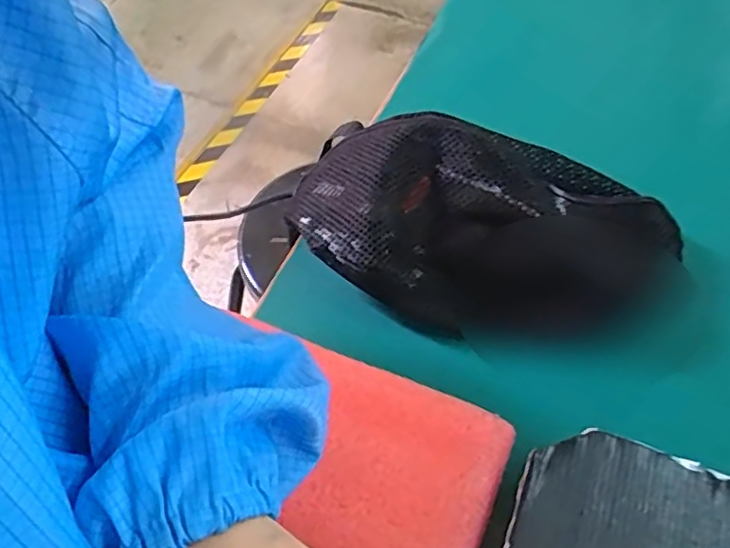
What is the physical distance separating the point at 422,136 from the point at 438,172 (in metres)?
0.027

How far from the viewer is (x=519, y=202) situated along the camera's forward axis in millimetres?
415

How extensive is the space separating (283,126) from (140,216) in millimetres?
1378

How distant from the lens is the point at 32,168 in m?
0.210

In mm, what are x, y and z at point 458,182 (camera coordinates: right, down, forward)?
(62, -61, 426)

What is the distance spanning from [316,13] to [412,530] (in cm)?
193.1

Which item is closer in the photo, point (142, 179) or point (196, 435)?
point (196, 435)

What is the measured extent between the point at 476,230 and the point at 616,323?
116 mm

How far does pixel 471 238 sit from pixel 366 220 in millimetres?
71

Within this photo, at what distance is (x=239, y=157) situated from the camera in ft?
5.349

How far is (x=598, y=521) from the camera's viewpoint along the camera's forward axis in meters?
0.324

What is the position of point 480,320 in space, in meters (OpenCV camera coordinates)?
(0.076, 0.031, 0.422)

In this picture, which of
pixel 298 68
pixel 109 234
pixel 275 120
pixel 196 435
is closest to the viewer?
pixel 196 435

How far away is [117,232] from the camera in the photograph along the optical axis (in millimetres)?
293

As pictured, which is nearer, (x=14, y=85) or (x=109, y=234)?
(x=14, y=85)

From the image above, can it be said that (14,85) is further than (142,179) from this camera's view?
No

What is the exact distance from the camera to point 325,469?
35.0cm

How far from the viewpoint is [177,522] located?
0.766ft

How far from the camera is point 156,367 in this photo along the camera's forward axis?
26.5cm

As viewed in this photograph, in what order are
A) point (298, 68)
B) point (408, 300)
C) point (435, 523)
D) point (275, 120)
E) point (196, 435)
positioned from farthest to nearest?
point (298, 68), point (275, 120), point (408, 300), point (435, 523), point (196, 435)

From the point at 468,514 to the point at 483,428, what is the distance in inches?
1.87

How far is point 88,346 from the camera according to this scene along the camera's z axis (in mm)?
265

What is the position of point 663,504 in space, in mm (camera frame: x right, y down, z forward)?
(154, 119, 330)
